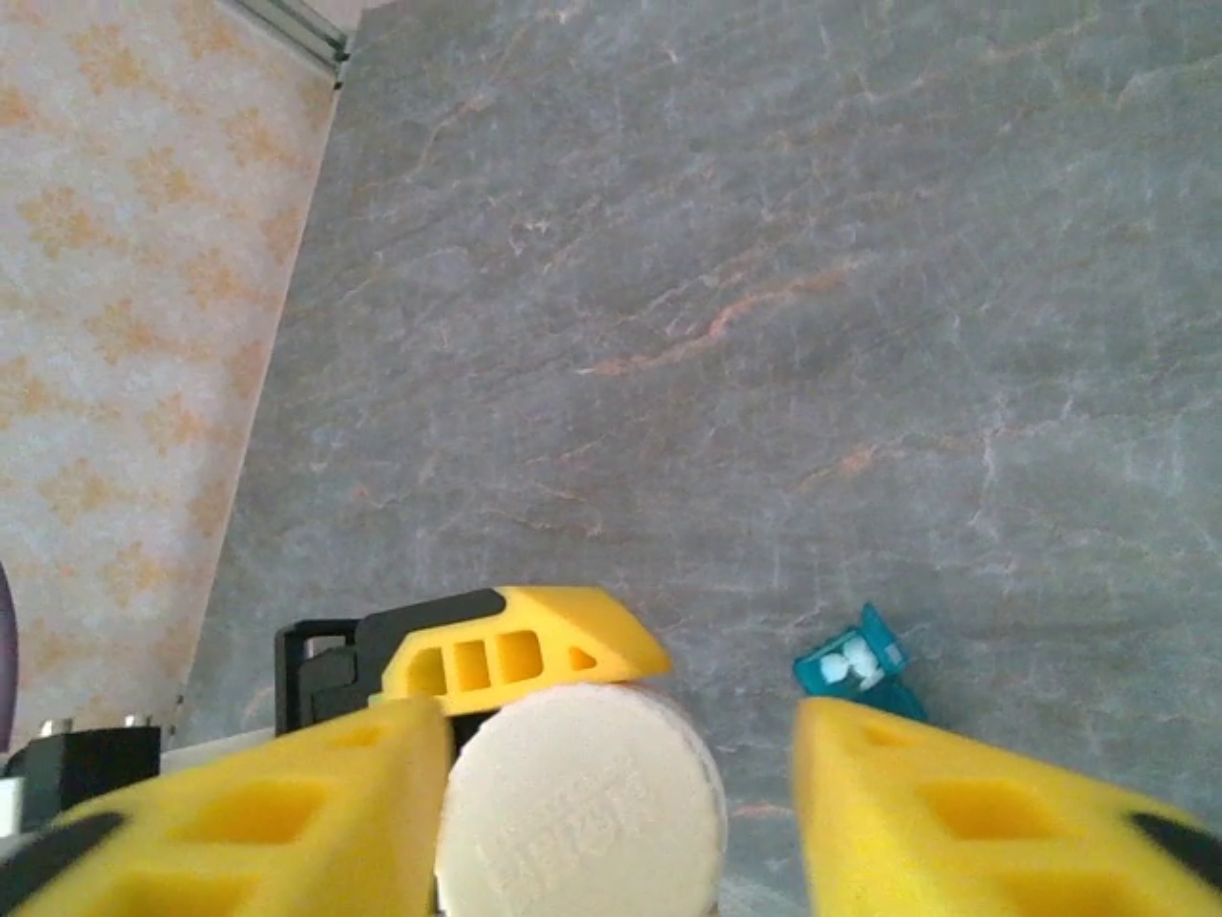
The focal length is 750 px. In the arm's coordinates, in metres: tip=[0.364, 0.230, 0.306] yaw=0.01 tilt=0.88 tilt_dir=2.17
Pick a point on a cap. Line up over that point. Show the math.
Cap: at (583, 803)
Going straight down, the gripper lands at: (699, 718)
Gap right in the picture ≈ -0.013 m
Gap up in the picture ≈ -0.011 m
Picture right, in the arm's axes = (cos(yaw), sin(yaw)) = (cos(0.01), sin(0.01)) = (1.000, 0.010)
Picture up, in the arm's axes = (-sin(yaw), cos(yaw)) = (-0.010, 1.000)
Move = gap right × picture right + gap up × picture up = -0.013 × (1.000, 0.010) + (-0.011) × (-0.010, 1.000) = (-0.013, -0.011) m
Target = tip + move = (0.364, 0.230) + (-0.013, -0.011) = (0.351, 0.219) m
Distance to move = √((-0.013)² + (-0.011)²) = 0.017 m
Lined up already (within 0.02 m)? 0.017 < 0.02, so yes
